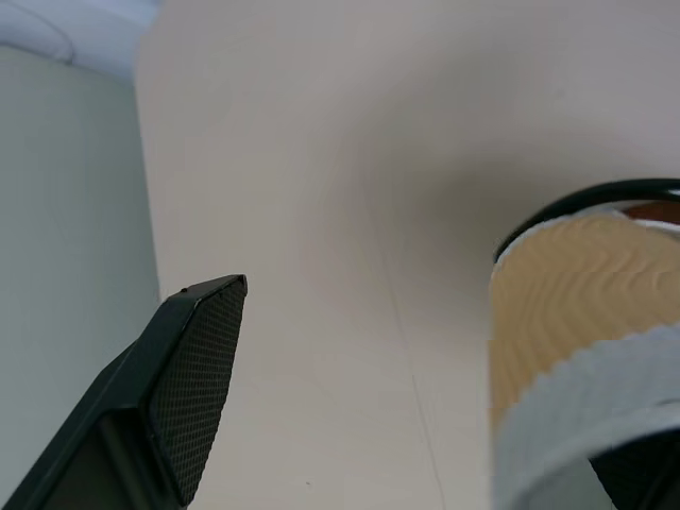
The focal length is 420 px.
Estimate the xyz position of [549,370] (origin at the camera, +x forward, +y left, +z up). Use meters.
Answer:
(0.075, -0.038, -0.021)

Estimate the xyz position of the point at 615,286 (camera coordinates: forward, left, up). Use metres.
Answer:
(0.082, -0.055, -0.006)

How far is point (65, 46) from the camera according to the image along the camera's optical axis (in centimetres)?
78.0

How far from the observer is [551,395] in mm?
71

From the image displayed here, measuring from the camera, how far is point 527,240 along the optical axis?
0.13 meters

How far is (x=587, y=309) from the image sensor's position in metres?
0.08

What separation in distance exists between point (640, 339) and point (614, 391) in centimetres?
1.0

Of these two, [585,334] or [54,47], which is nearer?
[585,334]

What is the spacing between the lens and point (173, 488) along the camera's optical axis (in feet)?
0.22

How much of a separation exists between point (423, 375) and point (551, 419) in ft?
0.82

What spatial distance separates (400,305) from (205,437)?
0.25 meters

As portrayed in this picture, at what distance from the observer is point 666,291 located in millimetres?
75

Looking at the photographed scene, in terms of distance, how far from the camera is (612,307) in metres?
0.08

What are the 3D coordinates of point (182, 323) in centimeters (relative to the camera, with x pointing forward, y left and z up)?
(7.0, 2.7, -1.1)

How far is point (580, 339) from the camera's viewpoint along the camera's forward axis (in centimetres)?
7.5

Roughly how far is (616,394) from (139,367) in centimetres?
7.3

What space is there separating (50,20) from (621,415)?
38.14 inches

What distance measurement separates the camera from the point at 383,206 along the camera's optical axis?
0.33 m

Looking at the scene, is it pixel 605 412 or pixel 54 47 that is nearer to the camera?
pixel 605 412

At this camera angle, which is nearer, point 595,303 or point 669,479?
point 669,479

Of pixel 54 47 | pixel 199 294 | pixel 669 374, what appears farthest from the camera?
pixel 54 47

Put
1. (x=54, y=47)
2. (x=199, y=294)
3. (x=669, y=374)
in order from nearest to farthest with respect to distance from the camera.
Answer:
(x=669, y=374) → (x=199, y=294) → (x=54, y=47)
